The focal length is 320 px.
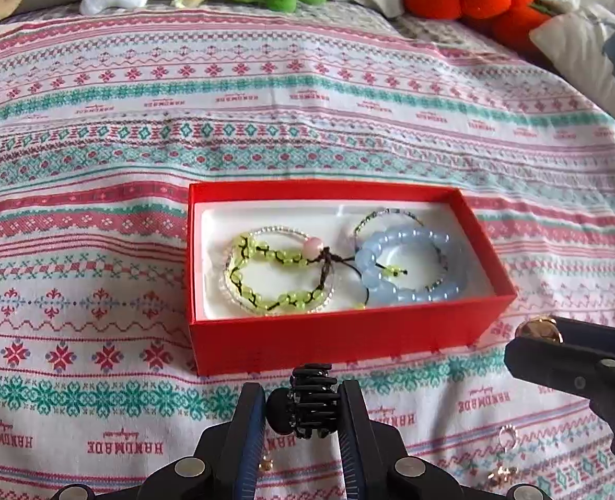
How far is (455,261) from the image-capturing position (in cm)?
23.4

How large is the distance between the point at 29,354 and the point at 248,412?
15.7 cm

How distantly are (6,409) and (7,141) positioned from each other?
0.242m

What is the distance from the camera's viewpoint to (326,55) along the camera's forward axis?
410 millimetres

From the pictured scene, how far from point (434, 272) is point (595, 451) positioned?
0.193 m

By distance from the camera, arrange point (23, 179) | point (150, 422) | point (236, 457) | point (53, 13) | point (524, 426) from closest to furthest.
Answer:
point (236, 457), point (150, 422), point (524, 426), point (23, 179), point (53, 13)

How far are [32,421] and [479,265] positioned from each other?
0.921ft

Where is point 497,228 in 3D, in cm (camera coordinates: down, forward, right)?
(-2.3, 31.8, 17.2)

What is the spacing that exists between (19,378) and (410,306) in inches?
8.43

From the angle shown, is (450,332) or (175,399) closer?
(175,399)

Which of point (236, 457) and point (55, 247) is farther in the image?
point (55, 247)

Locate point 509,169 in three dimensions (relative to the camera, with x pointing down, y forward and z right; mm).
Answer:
(-97, 391, 230)

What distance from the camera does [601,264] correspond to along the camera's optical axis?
32.0 centimetres

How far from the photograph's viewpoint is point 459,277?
8.92 inches

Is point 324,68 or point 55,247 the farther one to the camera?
point 324,68

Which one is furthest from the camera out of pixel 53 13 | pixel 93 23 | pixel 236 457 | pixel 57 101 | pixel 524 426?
pixel 53 13

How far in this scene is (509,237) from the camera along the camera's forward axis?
313 mm

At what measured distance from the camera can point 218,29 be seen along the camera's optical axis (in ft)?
1.298

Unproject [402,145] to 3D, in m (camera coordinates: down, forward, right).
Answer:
(-0.105, 0.364, 0.094)

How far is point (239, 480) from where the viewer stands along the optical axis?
7.0cm

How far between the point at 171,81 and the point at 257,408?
363 millimetres

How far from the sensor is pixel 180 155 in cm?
28.3

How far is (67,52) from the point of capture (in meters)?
0.343
